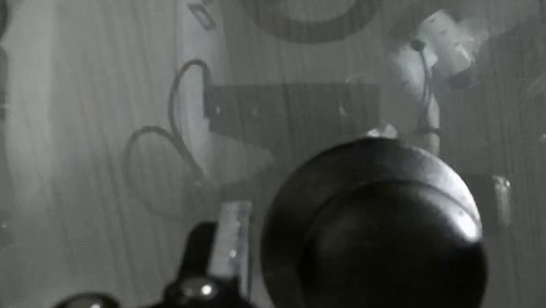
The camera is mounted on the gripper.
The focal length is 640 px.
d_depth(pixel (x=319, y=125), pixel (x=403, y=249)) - 4.9 centimetres.
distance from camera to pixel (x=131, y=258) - 20.6 centimetres.
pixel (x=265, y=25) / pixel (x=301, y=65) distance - 1.6 centimetres.
